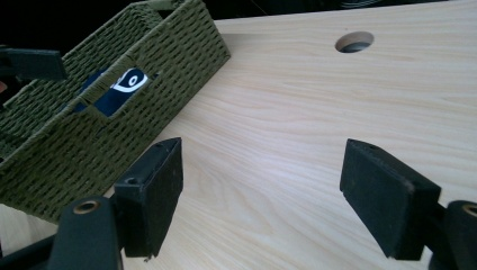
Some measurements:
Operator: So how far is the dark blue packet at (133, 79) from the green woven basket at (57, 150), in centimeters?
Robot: Around 18.4 centimetres
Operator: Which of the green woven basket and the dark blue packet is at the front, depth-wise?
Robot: The green woven basket
